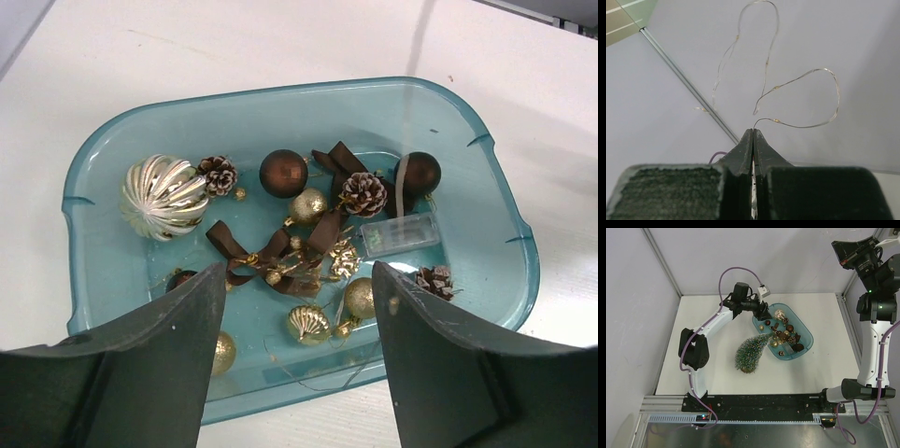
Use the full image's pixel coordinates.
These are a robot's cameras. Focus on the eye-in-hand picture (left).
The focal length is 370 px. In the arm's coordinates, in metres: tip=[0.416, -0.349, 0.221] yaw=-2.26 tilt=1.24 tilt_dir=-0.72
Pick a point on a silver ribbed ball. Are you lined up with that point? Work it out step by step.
Silver ribbed ball: at (164, 197)
Going straight down, the gripper lands at: (280, 315)
Error right in the image ≈ -0.099 m
Error up in the image ≈ 0.086 m
Image right, in the arm's axes = (cos(yaw), sin(yaw)) = (cos(-2.26), sin(-2.26)) = (-0.636, -0.772)
Image up, in the arm's axes = (-sin(yaw), cos(yaw)) = (0.772, -0.636)
Move = error right × image right + error up × image up = -0.099 × (-0.636, -0.772) + 0.086 × (0.772, -0.636) = (0.129, 0.022) m
Target = tip + move = (0.416, -0.349) + (0.129, 0.022) = (0.545, -0.327) m
Distance to move = √(0.129² + 0.022²) = 0.131 m
Lined up (within 0.02 m)? 0.131 ≥ 0.02, so no
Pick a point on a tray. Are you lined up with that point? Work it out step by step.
Tray: at (281, 93)
Going straight down, the gripper lands at: (280, 315)
Error right in the image ≈ -0.006 m
Error up in the image ≈ 0.186 m
Image right, in the arm's axes = (cos(yaw), sin(yaw)) = (cos(-2.26), sin(-2.26)) = (-0.636, -0.772)
Image up, in the arm's axes = (-sin(yaw), cos(yaw)) = (0.772, -0.636)
Move = error right × image right + error up × image up = -0.006 × (-0.636, -0.772) + 0.186 × (0.772, -0.636) = (0.147, -0.114) m
Target = tip + move = (0.416, -0.349) + (0.147, -0.114) = (0.563, -0.463) m
Distance to move = √(0.147² + (-0.114)²) = 0.186 m
Lined up (within 0.02 m)? 0.186 ≥ 0.02, so no
